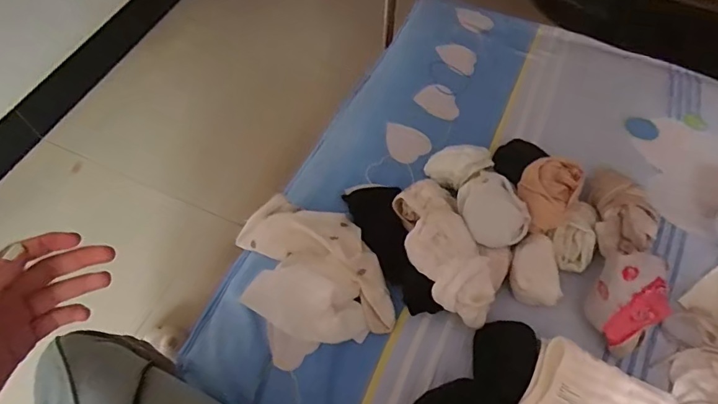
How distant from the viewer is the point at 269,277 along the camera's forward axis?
1.559 ft

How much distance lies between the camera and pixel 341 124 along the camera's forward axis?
24.87 inches

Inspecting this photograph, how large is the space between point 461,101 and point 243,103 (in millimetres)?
972

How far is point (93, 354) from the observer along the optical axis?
494 millimetres

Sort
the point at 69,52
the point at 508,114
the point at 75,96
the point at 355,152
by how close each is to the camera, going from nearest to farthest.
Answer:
the point at 355,152
the point at 508,114
the point at 69,52
the point at 75,96

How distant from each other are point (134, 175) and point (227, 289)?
974 millimetres

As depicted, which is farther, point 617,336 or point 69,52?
point 69,52

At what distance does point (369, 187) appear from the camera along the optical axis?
57.9 centimetres

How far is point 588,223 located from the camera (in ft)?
1.766

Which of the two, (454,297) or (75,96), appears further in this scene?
(75,96)

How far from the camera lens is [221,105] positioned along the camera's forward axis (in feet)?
4.747

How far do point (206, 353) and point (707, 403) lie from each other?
0.504 metres

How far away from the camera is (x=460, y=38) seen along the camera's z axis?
72.7cm

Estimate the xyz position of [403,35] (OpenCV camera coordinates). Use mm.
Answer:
(68, -257, 733)

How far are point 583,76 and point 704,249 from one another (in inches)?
11.47

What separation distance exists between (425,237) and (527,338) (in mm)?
148

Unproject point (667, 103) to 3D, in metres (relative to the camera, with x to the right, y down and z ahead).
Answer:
(0.441, -0.141, 0.681)

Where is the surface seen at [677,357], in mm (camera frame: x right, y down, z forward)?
(330, 161, 493)

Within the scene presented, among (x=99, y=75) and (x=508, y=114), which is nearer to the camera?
(x=508, y=114)

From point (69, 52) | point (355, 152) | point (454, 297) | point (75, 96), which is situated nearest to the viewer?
point (454, 297)

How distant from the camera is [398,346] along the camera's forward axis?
19.78 inches

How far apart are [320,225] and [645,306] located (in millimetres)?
337

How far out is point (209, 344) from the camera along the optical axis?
1.685 feet
